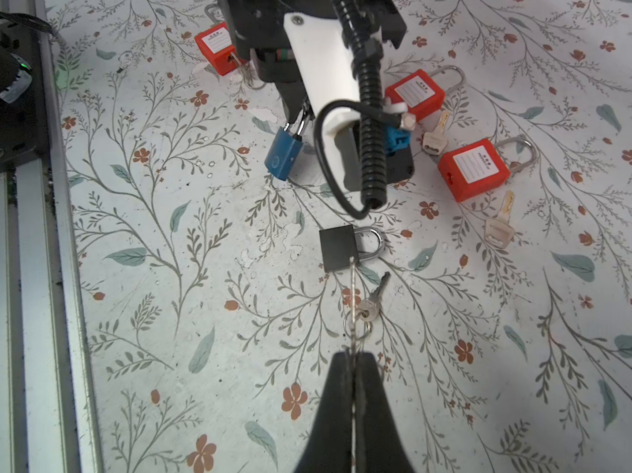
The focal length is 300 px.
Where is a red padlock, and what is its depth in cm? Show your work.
Location: (473, 169)
Endpoints: (479, 141), (498, 185)
Size in the image = √((498 − 479)² + (185 − 141)²) = 48 px
True size ≈ 4.1 cm
Depth = focal length × true size ÷ size in the image = 300 × 4.1 ÷ 48 = 25.6 cm
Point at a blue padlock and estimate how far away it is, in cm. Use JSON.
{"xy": [285, 149], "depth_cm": 25.0}
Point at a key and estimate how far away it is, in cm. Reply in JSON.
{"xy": [435, 141], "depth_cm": 28.3}
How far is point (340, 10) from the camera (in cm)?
12.9
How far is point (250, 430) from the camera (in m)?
0.195
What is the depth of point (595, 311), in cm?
22.3
